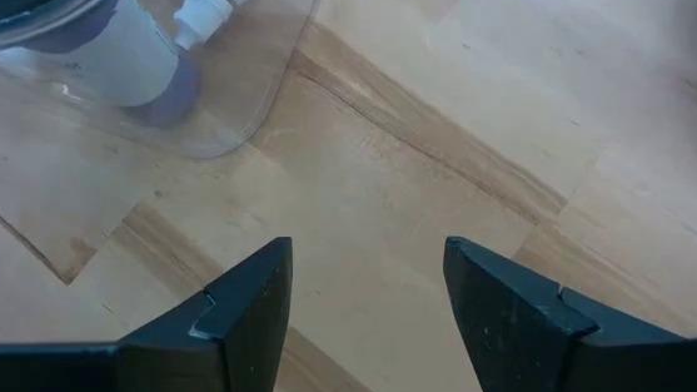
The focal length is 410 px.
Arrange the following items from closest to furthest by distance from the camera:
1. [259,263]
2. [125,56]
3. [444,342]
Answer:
[259,263], [125,56], [444,342]

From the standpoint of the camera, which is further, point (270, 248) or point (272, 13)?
point (272, 13)

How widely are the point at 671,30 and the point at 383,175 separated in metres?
0.133

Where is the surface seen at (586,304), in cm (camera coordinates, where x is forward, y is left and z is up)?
(6.9, -3.9, -1.8)

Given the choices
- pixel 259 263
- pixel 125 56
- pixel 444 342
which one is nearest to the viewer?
pixel 259 263

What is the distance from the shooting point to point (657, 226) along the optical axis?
154mm

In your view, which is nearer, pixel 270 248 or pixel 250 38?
pixel 270 248

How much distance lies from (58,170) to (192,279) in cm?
7.5

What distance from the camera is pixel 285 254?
0.320 ft

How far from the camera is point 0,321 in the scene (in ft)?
0.510

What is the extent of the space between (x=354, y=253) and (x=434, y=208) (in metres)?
0.035

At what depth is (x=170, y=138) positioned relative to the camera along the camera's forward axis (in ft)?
0.548

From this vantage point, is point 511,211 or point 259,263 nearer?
point 259,263

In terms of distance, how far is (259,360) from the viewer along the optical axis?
77mm

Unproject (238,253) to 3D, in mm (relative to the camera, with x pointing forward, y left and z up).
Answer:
(157, 43, -22)

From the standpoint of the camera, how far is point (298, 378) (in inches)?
5.83

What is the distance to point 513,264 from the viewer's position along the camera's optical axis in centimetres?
8.7

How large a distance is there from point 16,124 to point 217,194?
0.095 meters

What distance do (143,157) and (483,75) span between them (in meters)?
0.143

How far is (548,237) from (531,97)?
0.056 metres

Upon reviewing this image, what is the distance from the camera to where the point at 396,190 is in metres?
0.160

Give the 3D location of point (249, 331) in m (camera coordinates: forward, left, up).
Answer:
(0.071, 0.017, -0.023)

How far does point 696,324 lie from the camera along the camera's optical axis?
0.147 m
